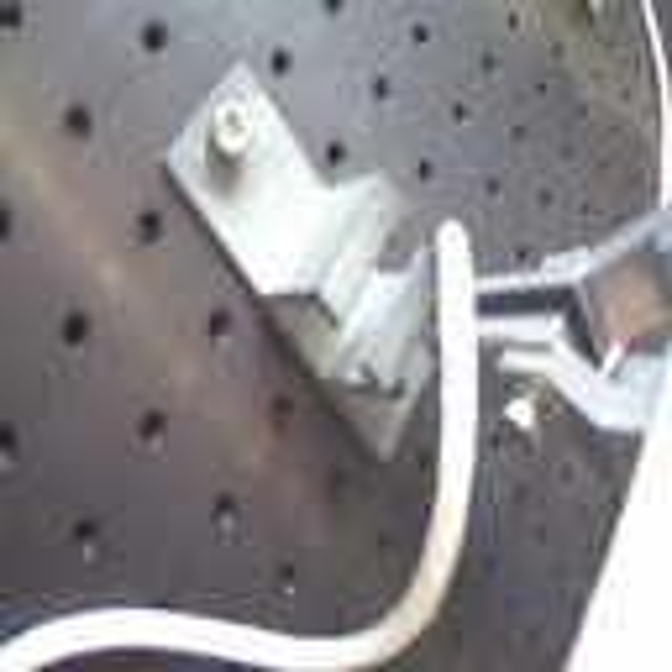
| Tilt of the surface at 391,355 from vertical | 86° |
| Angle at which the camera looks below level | 54° |
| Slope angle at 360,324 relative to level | 84° |
